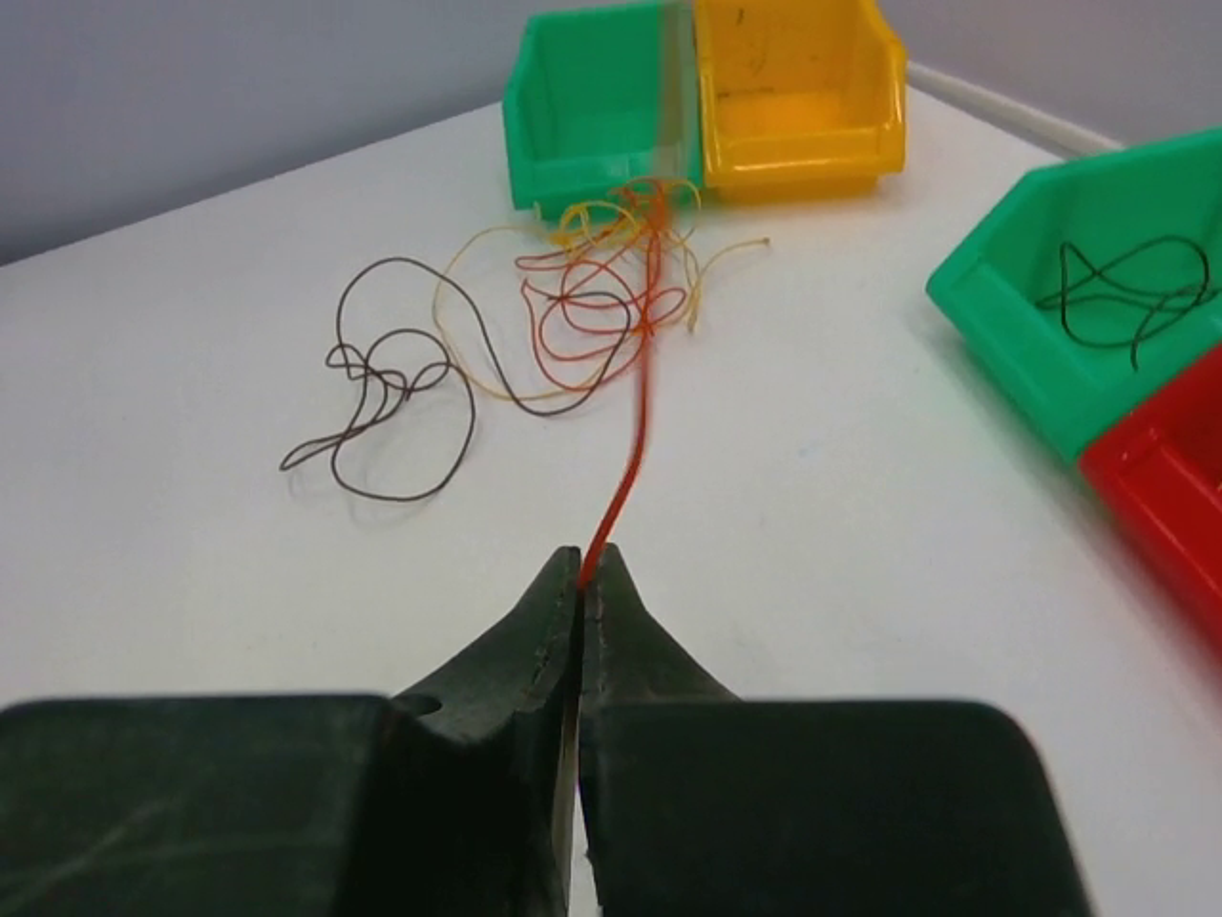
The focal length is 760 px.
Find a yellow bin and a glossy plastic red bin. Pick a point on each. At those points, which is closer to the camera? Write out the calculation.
Yellow bin: at (799, 75), depth ~ 56.8 cm
Glossy plastic red bin: at (1156, 467), depth ~ 26.5 cm
Compare the depths: 26.5 < 56.8
Answer: glossy plastic red bin
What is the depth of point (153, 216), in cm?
59.6
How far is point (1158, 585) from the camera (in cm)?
27.9
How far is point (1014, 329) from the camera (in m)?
0.324
